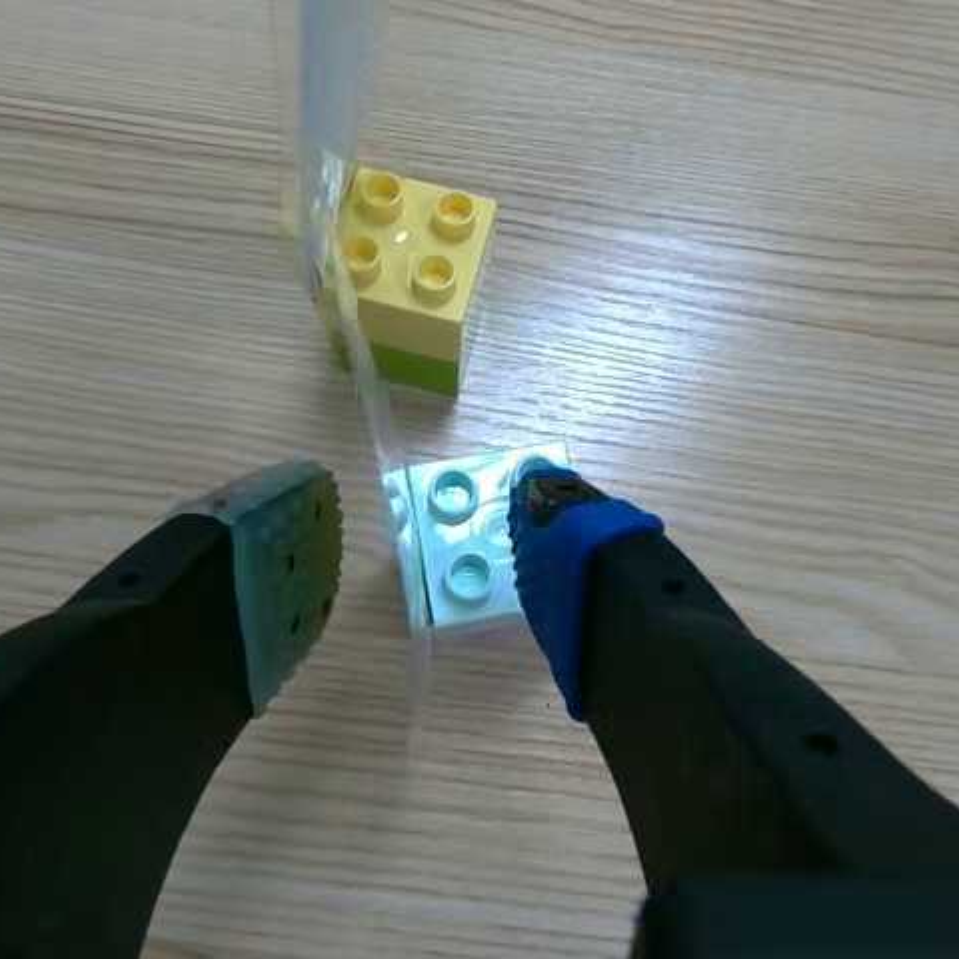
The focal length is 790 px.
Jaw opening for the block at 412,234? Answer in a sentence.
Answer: I'd say 1.1in.
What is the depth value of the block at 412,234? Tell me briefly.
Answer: Maybe 6.8in.
